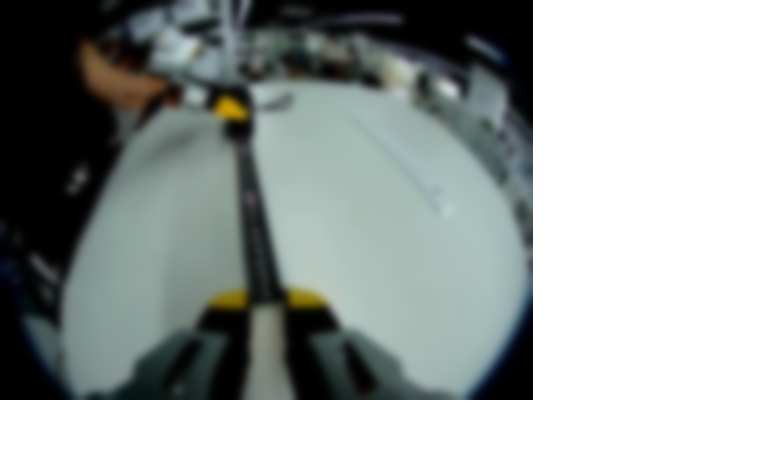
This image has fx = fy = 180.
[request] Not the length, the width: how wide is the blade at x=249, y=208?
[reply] 2.4 centimeters
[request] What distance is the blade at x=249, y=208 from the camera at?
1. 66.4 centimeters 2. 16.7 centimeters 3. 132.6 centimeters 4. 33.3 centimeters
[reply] 2.
